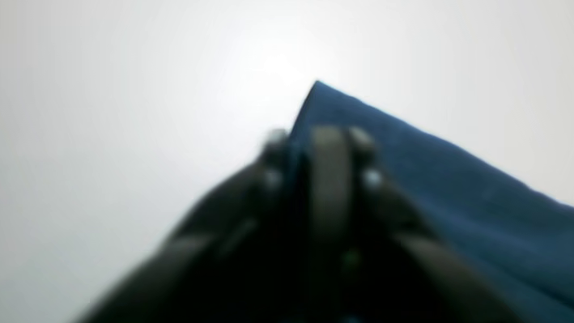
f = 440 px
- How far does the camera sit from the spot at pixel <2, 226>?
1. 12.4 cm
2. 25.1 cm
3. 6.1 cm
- 1
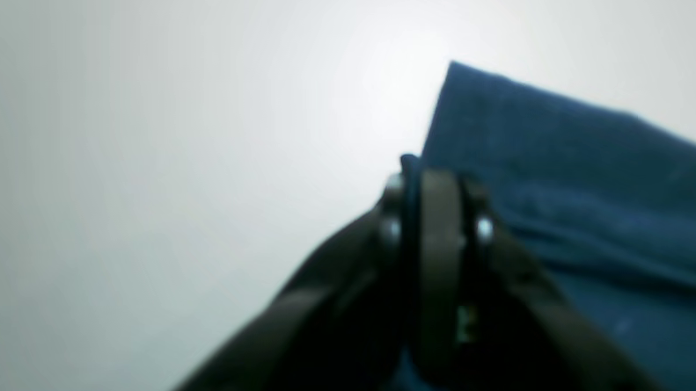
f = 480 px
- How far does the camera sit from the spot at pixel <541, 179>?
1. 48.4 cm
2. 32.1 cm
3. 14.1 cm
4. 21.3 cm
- 3
